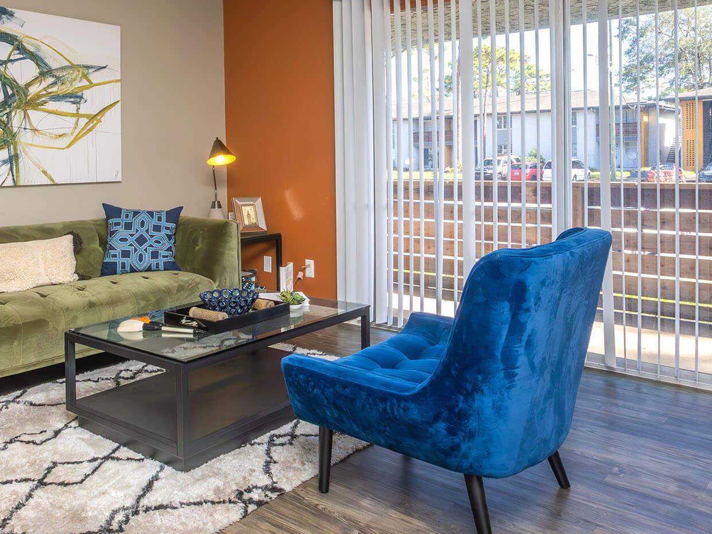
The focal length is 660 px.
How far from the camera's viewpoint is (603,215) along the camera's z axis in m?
3.76

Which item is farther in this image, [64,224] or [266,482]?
[64,224]

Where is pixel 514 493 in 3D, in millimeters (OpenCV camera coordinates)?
(540, 780, 2468)

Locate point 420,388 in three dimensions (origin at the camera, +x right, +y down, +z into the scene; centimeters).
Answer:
(18, 35, 204)

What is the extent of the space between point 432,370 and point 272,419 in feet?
2.61

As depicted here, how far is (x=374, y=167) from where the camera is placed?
4.64m

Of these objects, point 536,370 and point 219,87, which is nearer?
point 536,370

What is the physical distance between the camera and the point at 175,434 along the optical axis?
2.53m

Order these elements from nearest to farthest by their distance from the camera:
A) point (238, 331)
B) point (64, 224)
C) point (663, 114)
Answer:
point (238, 331) → point (663, 114) → point (64, 224)

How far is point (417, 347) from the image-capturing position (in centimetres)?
271

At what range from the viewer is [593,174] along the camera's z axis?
379 cm

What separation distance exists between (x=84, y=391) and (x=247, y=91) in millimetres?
2889

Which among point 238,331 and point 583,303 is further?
point 238,331

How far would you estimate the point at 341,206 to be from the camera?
479 centimetres

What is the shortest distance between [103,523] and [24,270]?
6.77 ft

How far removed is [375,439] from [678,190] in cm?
227

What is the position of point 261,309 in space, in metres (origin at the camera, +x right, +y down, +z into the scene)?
(-0.47, 0.20, 3.24)

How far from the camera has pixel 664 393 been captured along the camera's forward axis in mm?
3572

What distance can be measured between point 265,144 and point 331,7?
120 centimetres

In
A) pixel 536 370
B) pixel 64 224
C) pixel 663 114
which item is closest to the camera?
pixel 536 370

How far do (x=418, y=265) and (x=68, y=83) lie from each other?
2.67 metres

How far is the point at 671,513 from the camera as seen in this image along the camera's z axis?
7.82ft

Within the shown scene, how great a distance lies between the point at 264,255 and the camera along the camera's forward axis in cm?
532
